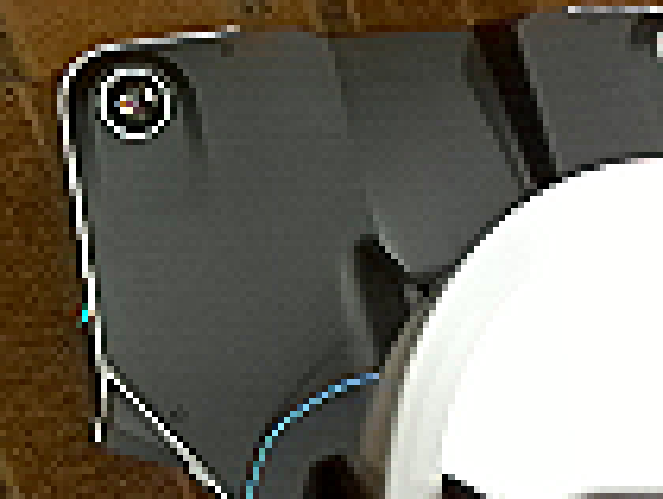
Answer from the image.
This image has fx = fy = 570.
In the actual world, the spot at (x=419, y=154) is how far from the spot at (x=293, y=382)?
9.0 inches
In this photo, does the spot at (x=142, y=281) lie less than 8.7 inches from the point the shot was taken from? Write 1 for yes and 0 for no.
0
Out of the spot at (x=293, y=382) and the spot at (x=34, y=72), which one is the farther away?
The spot at (x=34, y=72)
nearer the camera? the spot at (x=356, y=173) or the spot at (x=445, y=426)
The spot at (x=445, y=426)
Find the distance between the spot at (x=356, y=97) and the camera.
19.6 inches
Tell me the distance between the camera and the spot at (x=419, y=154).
20.3 inches
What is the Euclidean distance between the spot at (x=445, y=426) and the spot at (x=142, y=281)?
13.0 inches
